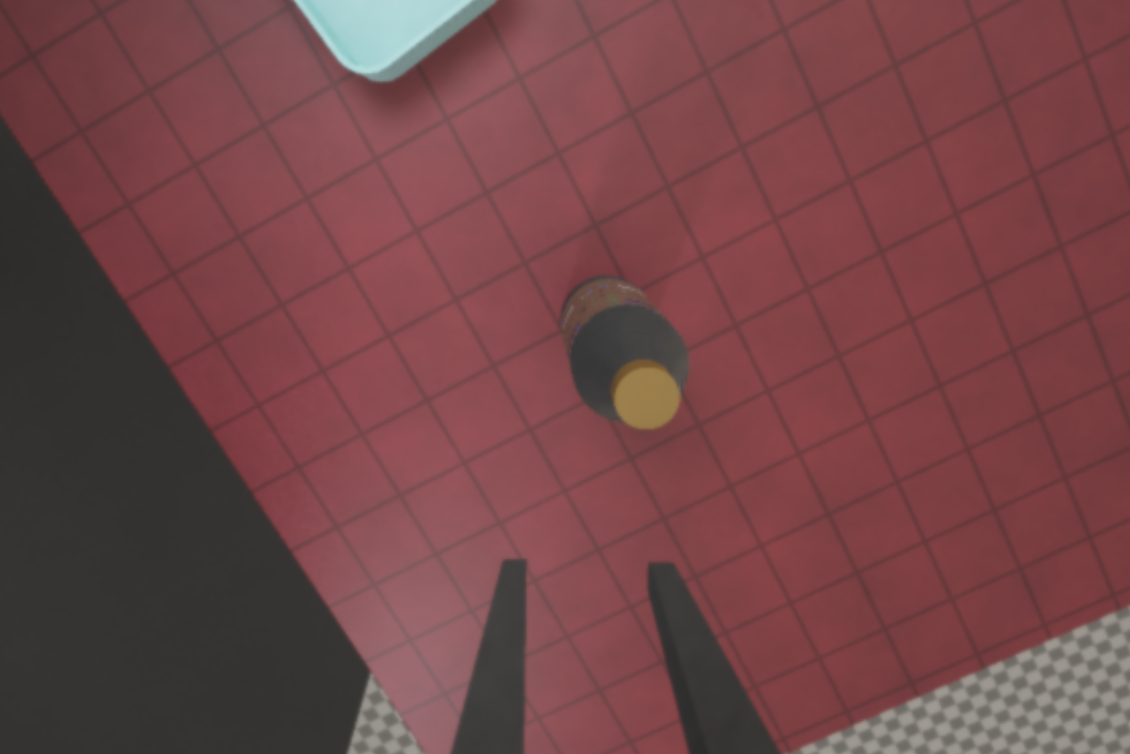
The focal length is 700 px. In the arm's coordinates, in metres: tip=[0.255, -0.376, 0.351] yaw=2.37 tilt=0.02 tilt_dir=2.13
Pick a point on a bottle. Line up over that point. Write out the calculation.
Bottle: at (622, 352)
Where the gripper would land: (536, 262)
Offset right in the picture ~ 0.040 m
Offset up in the picture ~ -0.025 m
Picture right, in the arm's axes = (cos(yaw), sin(yaw)) = (cos(2.37), sin(2.37)) = (-0.717, 0.697)
Picture up, in the arm's axes = (-sin(yaw), cos(yaw)) = (-0.697, -0.717)
Move = offset right * picture right + offset up * picture up = 0.040 * (-0.717, 0.697) + (-0.025) * (-0.697, -0.717) = (-0.011, 0.046) m
New position = tip + move = (0.255, -0.376) + (-0.011, 0.046) = (0.244, -0.330) m
Distance to move = sqrt((-0.011)**2 + 0.046**2) = 0.047 m
Lined up before the move (within 0.02 m)? 0.047 >= 0.02, so no
